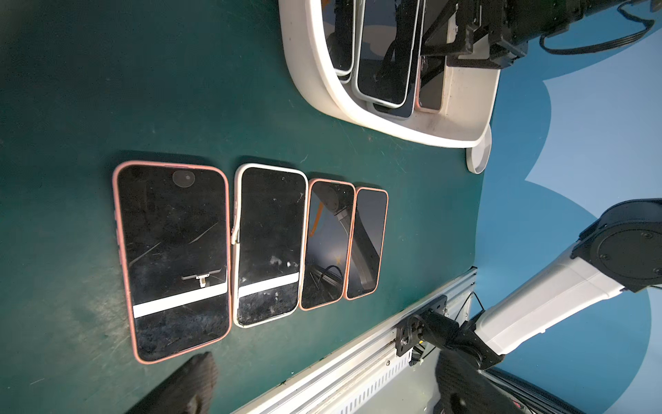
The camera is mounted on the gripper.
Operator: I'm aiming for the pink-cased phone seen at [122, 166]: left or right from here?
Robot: Left.
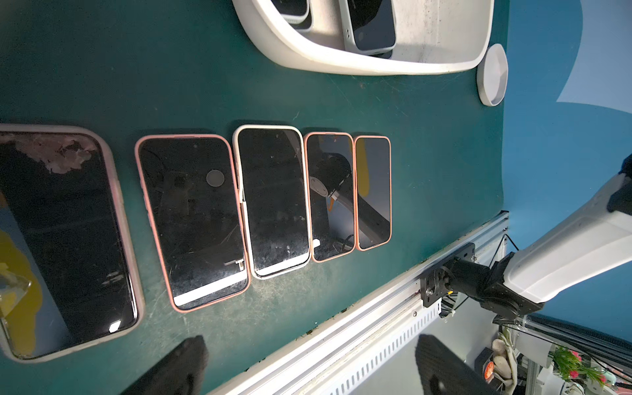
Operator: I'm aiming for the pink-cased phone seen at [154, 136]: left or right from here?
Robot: Left.
